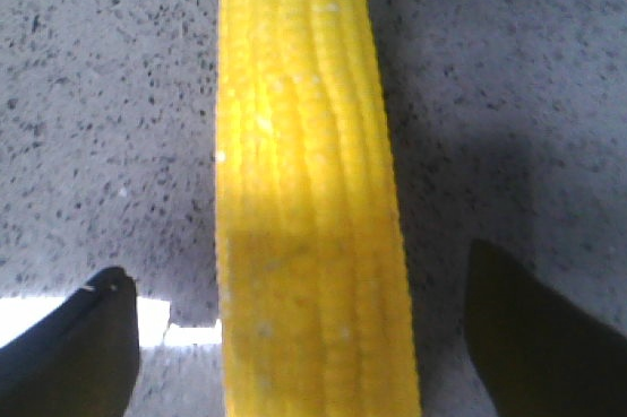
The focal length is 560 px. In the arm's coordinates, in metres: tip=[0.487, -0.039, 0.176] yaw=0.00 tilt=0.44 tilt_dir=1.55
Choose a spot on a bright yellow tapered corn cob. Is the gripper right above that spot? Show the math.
Bright yellow tapered corn cob: at (317, 314)
Going straight down, the gripper lands at: (308, 291)
Error right in the picture ≈ 0.002 m
Error up in the picture ≈ -0.006 m
Picture right, in the arm's axes = (cos(yaw), sin(yaw)) = (cos(0.00), sin(0.00)) = (1.000, 0.000)
Picture up, in the arm's axes = (-sin(yaw), cos(yaw)) = (0.000, 1.000)
Move = error right · picture right + error up · picture up = 0.002 · (1.000, 0.000) + (-0.006) · (0.000, 1.000) = (0.002, -0.006) m
Target = tip + move = (0.487, -0.039) + (0.002, -0.006) = (0.489, -0.045) m
Length of the move = √(0.002² + (-0.006)²) = 0.006 m
Lined up (within 0.02 m)? 0.006 < 0.02, so yes
